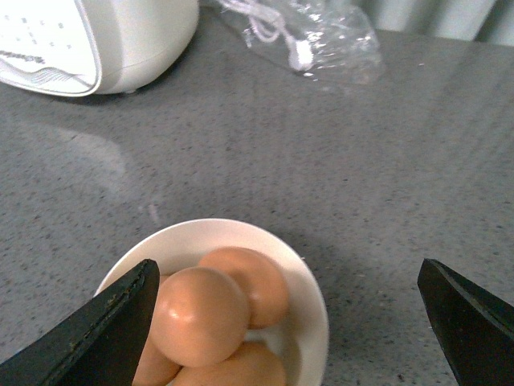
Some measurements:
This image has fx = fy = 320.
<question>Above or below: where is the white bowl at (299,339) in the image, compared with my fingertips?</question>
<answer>below</answer>
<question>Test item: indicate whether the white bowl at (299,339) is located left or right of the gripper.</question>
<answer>right</answer>
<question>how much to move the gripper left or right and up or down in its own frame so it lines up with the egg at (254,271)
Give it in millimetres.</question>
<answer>left 10 millimetres / down 52 millimetres</answer>
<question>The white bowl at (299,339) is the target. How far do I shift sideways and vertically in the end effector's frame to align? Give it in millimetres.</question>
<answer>right 14 millimetres / down 77 millimetres</answer>
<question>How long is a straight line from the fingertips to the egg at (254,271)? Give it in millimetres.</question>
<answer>~76 millimetres</answer>
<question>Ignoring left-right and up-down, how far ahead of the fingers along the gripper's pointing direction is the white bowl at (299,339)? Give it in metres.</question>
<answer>~0.03 metres</answer>
